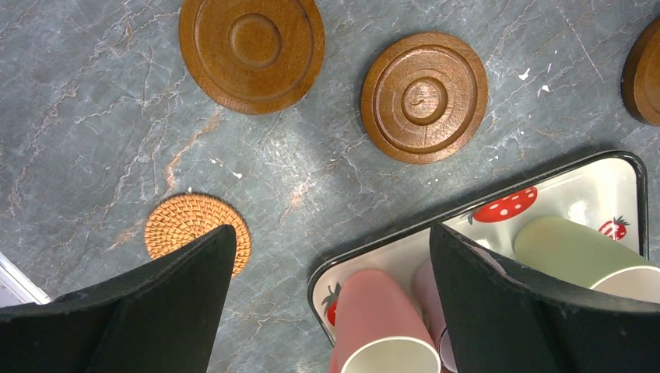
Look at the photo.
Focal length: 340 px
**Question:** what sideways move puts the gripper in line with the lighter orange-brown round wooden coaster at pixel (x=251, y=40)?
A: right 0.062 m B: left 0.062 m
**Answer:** B

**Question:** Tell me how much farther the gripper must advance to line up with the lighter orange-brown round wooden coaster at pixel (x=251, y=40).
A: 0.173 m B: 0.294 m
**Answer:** A

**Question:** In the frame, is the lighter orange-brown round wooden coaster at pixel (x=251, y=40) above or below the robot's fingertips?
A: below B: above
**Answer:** B

